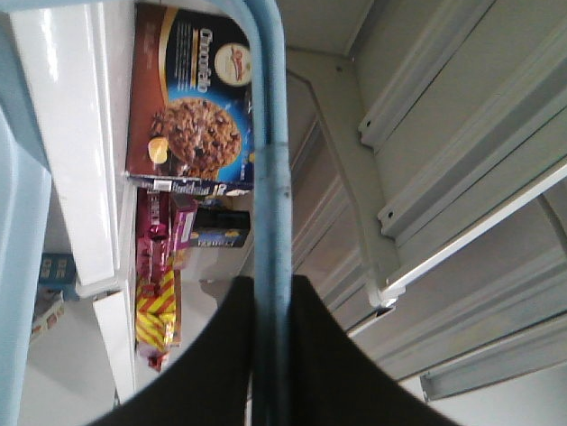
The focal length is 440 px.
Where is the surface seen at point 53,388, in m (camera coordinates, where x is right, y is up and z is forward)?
(-0.621, -0.474, 1.226)

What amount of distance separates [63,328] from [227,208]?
80.8cm

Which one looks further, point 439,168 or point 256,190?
point 439,168

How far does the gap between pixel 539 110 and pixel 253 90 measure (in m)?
0.271

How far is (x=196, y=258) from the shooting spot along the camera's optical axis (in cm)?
114.9

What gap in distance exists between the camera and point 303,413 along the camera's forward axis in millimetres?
86

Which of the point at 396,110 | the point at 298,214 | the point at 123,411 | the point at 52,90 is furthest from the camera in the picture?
the point at 298,214

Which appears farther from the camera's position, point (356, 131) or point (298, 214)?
point (298, 214)

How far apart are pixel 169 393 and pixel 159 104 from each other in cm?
34.2

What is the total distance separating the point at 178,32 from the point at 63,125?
0.209m

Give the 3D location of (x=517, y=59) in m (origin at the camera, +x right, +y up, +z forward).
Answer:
(0.171, 0.113, 0.328)

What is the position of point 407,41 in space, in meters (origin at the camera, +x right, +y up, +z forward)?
(0.131, 0.180, 0.466)

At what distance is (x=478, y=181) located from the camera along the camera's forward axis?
0.364 m

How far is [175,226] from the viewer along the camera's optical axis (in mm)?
663

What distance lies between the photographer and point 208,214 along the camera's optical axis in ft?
2.561

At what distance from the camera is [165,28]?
0.383 metres

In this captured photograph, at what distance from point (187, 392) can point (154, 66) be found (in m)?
0.358

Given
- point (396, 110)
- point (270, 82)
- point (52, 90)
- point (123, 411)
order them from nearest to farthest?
point (123, 411) → point (270, 82) → point (52, 90) → point (396, 110)

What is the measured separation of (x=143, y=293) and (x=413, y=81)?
0.470m

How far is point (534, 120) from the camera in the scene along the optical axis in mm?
308

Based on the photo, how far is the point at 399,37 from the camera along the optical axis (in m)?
0.487

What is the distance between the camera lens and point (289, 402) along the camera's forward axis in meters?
0.105

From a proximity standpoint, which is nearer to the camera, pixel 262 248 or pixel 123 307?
pixel 262 248
